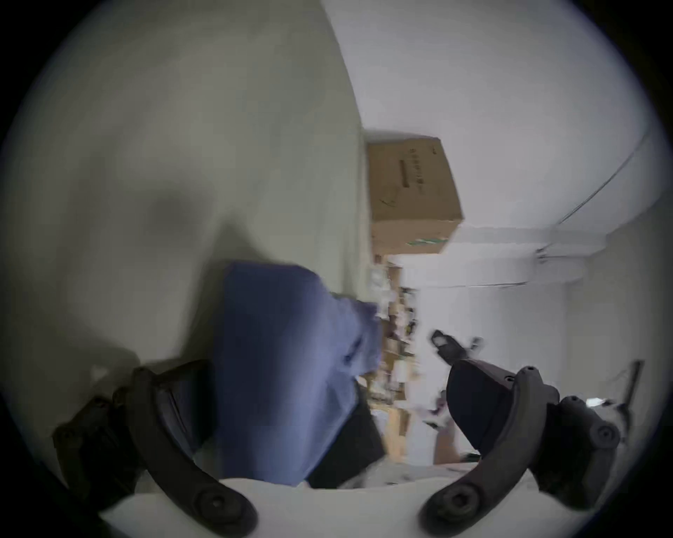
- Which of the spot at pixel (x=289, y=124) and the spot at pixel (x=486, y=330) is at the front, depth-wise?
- The spot at pixel (x=289, y=124)
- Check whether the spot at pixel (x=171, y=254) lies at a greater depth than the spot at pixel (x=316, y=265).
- No
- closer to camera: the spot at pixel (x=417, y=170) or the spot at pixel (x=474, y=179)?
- The spot at pixel (x=417, y=170)
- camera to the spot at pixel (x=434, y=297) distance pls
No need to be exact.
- 307 cm
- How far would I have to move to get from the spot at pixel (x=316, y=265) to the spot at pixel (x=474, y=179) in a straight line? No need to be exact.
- 172 cm
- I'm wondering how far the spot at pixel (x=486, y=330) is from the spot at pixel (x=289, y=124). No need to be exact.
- 379 cm
